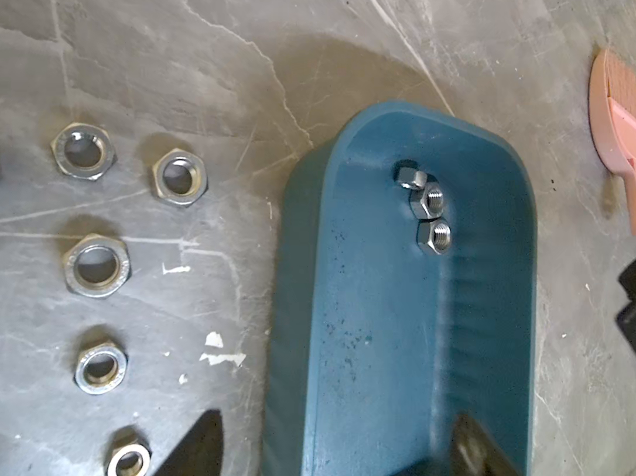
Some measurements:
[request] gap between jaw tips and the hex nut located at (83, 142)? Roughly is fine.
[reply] From the fingertips, the distance to the hex nut located at (83, 142) comes to 6 inches.
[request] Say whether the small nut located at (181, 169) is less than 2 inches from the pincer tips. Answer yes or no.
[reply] no
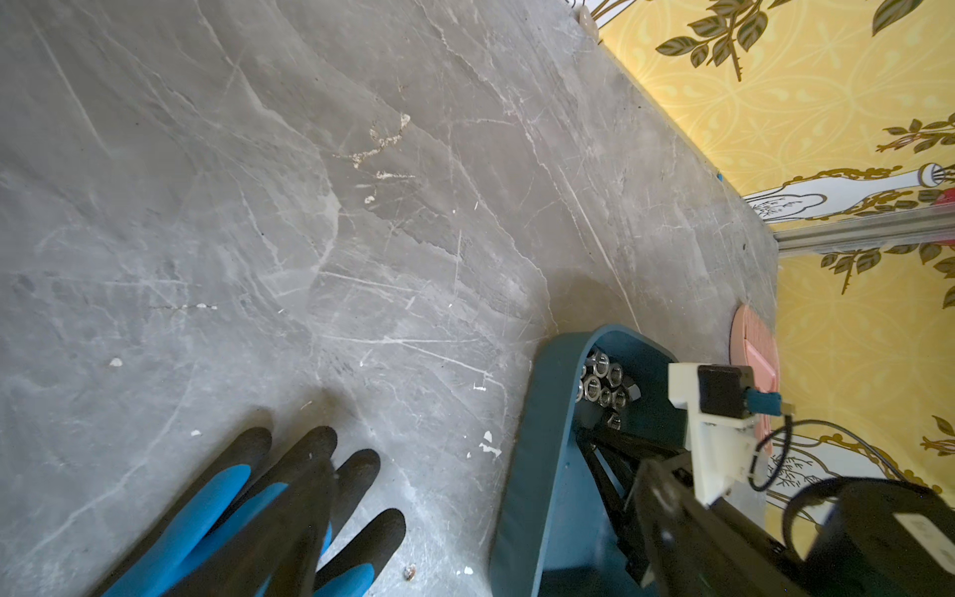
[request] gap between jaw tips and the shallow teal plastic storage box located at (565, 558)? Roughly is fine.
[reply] From the fingertips, the distance to the shallow teal plastic storage box located at (565, 558) comes to 12 inches.
